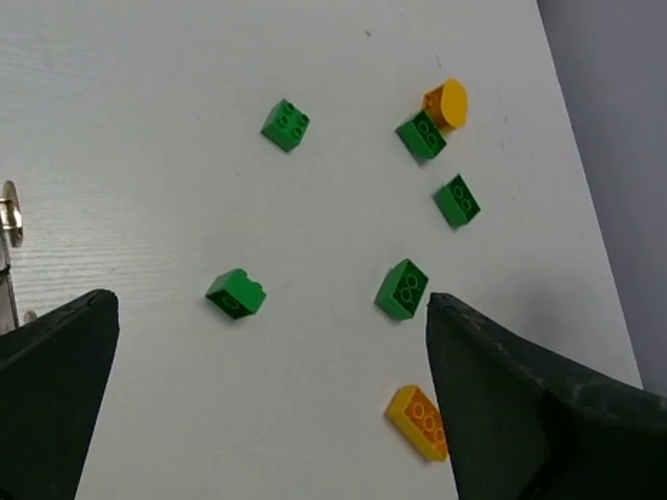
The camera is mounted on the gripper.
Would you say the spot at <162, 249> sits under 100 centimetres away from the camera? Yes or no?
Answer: Yes
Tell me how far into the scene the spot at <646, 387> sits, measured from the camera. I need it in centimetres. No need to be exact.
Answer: 83 centimetres
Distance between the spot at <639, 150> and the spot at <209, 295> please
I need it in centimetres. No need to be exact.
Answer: 70 centimetres
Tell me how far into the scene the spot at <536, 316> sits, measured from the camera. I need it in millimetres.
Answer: 673 millimetres
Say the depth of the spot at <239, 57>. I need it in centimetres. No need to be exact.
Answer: 49 centimetres
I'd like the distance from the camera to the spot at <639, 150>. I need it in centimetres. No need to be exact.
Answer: 83 centimetres
